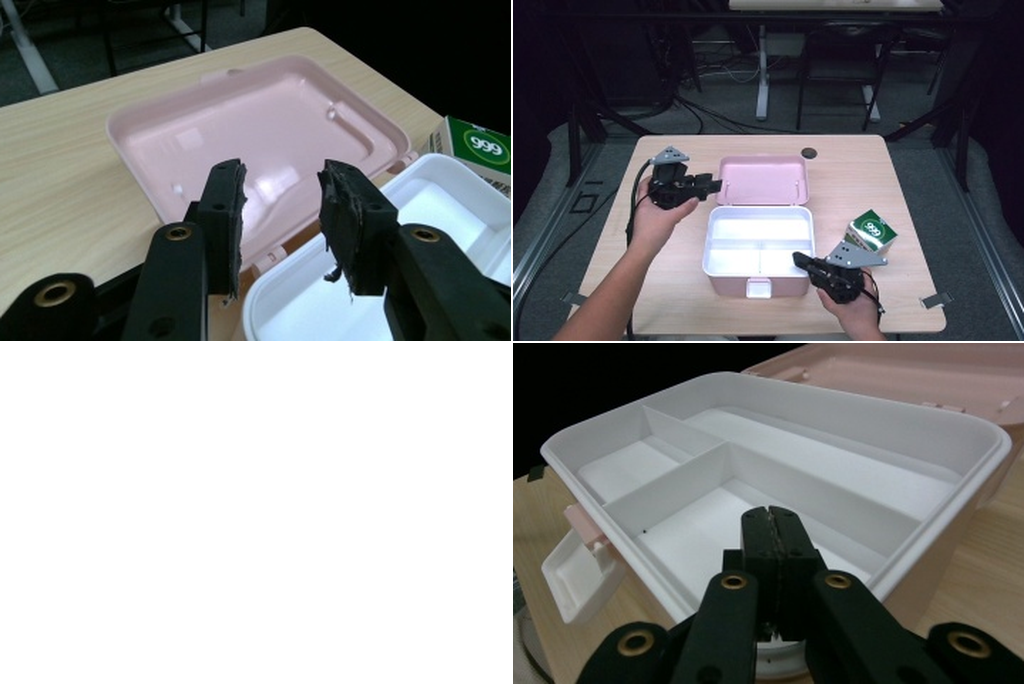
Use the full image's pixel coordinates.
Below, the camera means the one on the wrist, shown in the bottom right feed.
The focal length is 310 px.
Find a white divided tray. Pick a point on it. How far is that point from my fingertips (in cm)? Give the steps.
Where the fingertips would meet: pixel (763, 531), depth ≈ 11.2 cm
White divided tray: pixel (752, 477), depth ≈ 16.9 cm
Forward = object depth - fingertip depth = 16.9 - 11.2 = 5.7 cm
Right of the fingertips ≈ -0.2 cm
Down from the fingertips ≈ -2.6 cm
Total distance = √(forward² + right² + down²) = √(5.7² + (-0.2)² + (-2.6)²) = 6.3 cm
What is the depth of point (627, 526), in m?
0.136
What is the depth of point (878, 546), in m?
0.116
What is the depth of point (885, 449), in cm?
17.8
